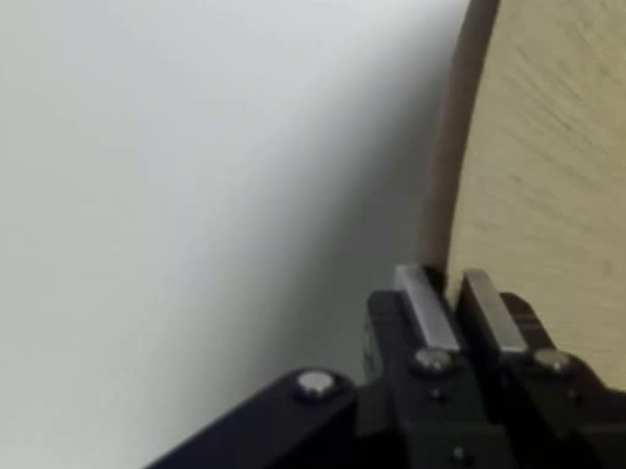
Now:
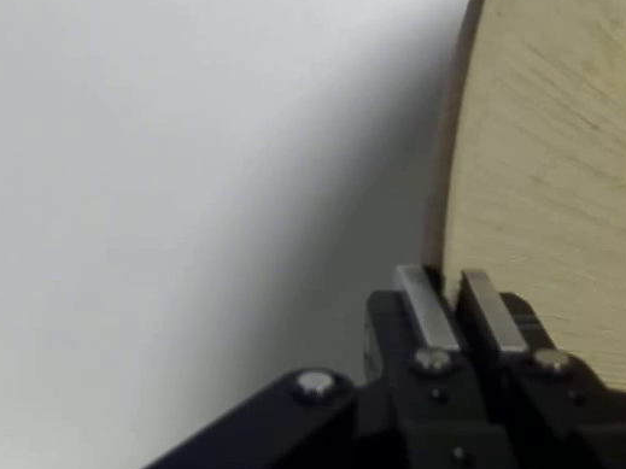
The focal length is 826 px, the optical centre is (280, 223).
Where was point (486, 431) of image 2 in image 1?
on the gripper
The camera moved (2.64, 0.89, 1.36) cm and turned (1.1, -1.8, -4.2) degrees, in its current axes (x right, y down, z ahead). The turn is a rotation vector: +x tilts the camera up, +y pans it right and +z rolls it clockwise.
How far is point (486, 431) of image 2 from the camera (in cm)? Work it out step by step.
Same point in image 1: it moves with the camera, so can't triangulate
Depth by eye ≈ 10.0 cm
